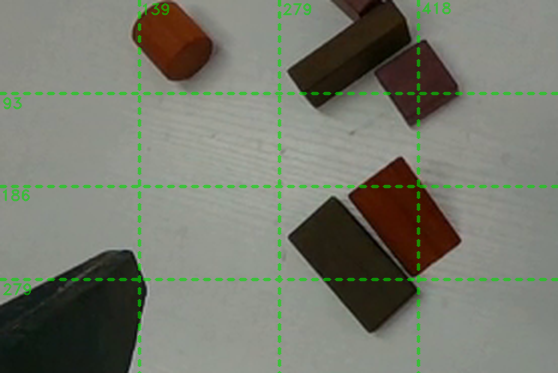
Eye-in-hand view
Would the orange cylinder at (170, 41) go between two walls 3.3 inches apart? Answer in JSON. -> {"answer": true}
